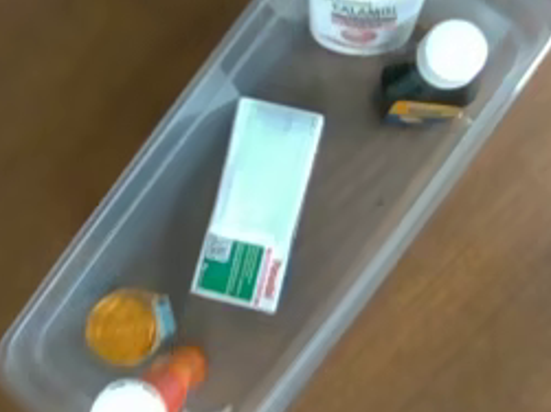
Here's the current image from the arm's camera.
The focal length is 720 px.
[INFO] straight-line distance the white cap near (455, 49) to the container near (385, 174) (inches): 5
